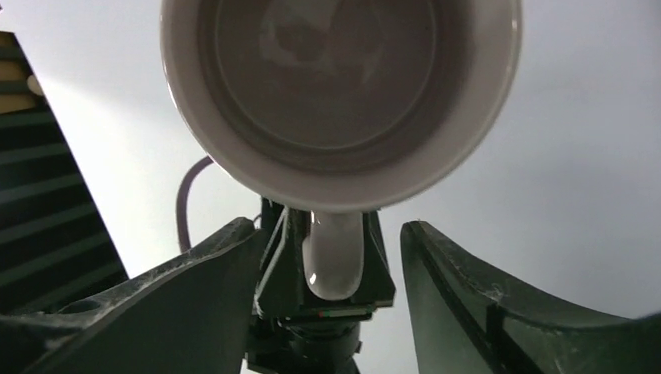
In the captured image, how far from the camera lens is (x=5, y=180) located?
2.395m

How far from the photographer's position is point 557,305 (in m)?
0.075

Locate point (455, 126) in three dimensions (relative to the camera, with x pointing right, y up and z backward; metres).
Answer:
(0.036, 0.017, -0.124)

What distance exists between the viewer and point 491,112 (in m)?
0.114

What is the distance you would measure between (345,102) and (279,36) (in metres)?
0.032

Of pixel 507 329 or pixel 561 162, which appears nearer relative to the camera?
pixel 507 329

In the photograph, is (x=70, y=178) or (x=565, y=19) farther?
(x=70, y=178)

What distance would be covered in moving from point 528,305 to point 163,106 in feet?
2.281

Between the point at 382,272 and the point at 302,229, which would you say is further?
the point at 382,272

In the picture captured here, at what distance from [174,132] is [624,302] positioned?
68.0 cm

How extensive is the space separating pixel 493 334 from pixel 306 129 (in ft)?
0.336

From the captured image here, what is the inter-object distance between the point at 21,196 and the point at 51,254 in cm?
36.1

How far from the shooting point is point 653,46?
459mm

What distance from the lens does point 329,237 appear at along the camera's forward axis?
0.139m

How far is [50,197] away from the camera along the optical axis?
99.35 inches

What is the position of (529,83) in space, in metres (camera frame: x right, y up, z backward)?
(0.240, 0.125, -0.513)

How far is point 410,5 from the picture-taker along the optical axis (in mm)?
140

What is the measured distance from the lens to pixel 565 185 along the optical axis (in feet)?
1.736

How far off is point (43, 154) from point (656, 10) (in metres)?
2.953

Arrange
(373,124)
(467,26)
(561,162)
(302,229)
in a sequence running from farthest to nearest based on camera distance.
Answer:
(561,162) → (302,229) → (373,124) → (467,26)

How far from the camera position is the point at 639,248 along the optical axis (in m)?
0.520

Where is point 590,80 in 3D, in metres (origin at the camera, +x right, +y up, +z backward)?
(0.301, 0.123, -0.490)

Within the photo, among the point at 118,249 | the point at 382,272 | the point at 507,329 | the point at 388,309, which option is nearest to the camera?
the point at 507,329
